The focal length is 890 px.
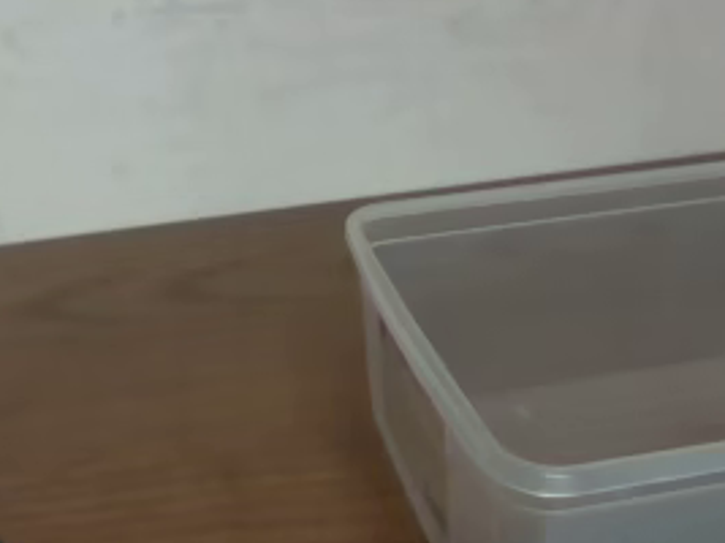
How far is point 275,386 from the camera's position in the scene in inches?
17.07

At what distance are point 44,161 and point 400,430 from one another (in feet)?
1.04

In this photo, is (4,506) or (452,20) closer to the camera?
(4,506)

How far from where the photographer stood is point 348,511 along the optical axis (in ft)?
1.17

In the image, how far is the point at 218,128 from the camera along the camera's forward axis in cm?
57.2

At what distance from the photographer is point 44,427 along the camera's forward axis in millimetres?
402

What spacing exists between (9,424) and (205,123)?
24.3 cm

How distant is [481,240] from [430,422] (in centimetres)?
10.4

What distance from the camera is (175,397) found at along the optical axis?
42.6 cm

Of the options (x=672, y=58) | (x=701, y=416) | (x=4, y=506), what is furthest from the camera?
(x=672, y=58)

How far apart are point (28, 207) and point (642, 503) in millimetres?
440

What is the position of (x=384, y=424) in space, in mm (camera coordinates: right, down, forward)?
(9, 67, 383)

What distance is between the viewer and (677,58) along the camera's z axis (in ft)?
2.11

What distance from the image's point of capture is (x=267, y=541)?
0.34 meters

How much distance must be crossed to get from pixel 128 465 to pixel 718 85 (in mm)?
501

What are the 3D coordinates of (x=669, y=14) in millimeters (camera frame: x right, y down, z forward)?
(206, -172, 628)

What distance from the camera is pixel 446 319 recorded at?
391 mm

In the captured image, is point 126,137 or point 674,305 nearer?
point 674,305

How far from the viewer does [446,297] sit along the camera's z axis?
0.39m

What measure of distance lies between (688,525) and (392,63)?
0.40 metres

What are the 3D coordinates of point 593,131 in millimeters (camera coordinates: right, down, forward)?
(161, -98, 647)

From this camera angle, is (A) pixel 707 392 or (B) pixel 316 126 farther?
(B) pixel 316 126

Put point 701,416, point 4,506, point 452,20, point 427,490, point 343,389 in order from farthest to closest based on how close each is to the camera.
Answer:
point 452,20 > point 343,389 > point 701,416 > point 4,506 > point 427,490
